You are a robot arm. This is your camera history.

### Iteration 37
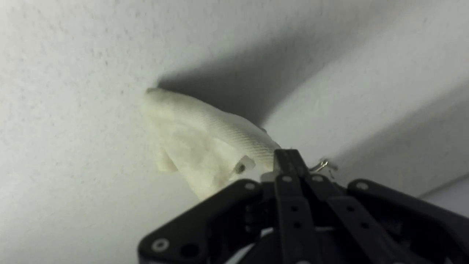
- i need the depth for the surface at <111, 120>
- 31.9 centimeters

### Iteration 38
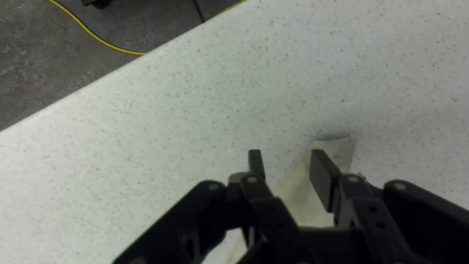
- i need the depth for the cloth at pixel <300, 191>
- 24.3 centimeters

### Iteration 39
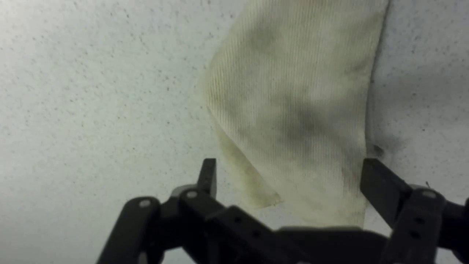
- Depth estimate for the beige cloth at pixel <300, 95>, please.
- 22.3 centimeters
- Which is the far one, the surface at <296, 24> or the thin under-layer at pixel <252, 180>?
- The thin under-layer at pixel <252, 180>
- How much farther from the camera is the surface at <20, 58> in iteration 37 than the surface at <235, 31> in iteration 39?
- 4.8 centimeters
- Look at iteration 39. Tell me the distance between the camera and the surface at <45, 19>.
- 21.4 centimeters
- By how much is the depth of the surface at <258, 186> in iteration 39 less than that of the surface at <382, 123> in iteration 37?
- 15.7 centimeters
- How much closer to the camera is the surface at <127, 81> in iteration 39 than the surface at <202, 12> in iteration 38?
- 84.7 centimeters
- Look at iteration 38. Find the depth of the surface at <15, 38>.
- 109.5 centimeters
